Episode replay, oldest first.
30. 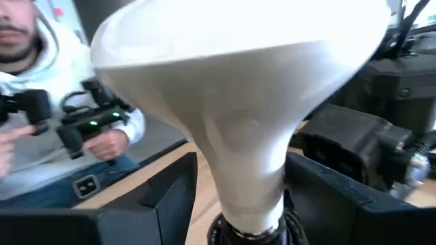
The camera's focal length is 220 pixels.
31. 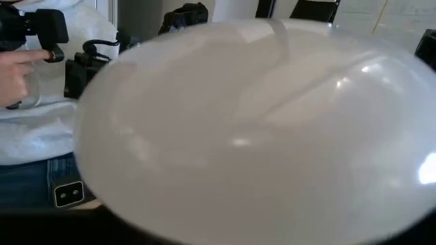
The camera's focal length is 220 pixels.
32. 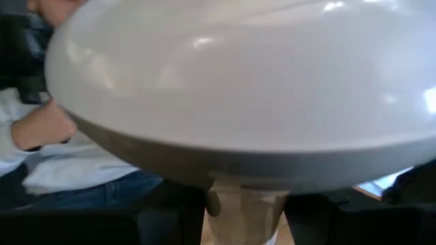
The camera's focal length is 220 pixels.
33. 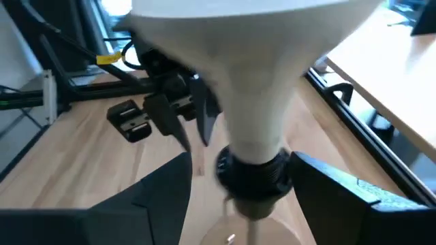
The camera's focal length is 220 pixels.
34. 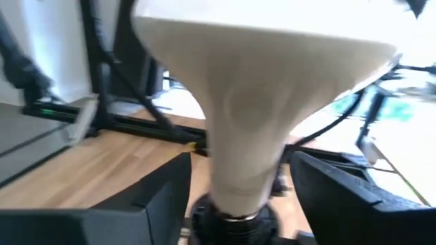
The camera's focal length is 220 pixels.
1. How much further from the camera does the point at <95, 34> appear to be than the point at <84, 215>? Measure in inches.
19.7 in.
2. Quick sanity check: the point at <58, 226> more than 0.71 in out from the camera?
Yes.
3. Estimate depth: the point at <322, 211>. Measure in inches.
3.1 in.
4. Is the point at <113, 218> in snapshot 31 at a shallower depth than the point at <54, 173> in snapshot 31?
Yes.
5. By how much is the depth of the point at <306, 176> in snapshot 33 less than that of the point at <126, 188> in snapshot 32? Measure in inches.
21.9 in.
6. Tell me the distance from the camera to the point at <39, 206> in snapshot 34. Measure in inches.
14.6 in.
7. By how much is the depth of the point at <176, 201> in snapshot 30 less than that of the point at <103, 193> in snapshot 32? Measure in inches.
21.9 in.
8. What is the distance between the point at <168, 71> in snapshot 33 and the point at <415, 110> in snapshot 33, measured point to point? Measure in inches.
23.2 in.
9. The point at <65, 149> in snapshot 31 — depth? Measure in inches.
21.7 in.
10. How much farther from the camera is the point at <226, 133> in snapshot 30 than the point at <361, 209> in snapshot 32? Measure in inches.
1.0 in.
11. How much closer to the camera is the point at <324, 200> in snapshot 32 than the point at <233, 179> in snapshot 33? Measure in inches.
2.1 in.
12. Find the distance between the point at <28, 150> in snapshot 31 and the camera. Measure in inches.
19.8 in.
